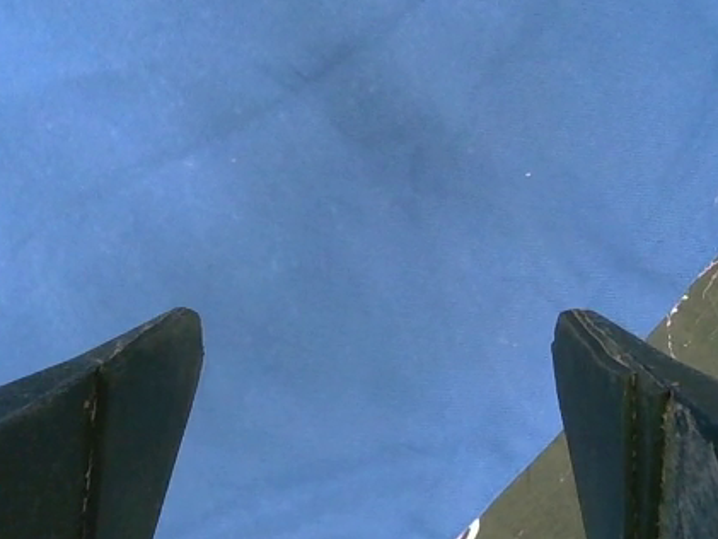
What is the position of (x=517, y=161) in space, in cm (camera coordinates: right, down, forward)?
(5.6, -3.8, 23.1)

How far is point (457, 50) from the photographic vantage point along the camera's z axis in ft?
0.73

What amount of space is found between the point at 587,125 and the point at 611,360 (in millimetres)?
142

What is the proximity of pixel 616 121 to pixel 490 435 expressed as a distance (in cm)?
12.6

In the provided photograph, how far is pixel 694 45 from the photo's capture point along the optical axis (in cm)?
22.0

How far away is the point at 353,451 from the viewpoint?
261 millimetres

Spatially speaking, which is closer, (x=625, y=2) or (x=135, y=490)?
(x=135, y=490)

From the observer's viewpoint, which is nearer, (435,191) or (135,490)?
(135,490)

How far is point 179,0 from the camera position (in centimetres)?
21.8

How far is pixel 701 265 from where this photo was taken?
0.789ft

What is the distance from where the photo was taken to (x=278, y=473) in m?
0.26

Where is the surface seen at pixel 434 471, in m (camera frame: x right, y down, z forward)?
(0.029, 0.079, 0.263)

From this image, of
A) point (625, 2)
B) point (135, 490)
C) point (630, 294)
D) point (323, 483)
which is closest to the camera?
point (135, 490)

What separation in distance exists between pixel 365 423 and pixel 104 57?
158mm

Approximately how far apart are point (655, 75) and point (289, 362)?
0.544 feet

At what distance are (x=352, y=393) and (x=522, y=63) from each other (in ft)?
0.44

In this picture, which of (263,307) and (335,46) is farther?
(263,307)

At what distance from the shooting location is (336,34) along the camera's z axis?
220 millimetres

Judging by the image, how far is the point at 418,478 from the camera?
0.26 meters

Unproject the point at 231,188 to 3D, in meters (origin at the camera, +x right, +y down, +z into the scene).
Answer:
(-0.044, -0.028, 0.234)

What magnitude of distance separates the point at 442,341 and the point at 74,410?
0.17 m

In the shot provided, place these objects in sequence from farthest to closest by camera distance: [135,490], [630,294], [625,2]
[630,294] → [625,2] → [135,490]

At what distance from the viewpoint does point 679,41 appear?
220mm
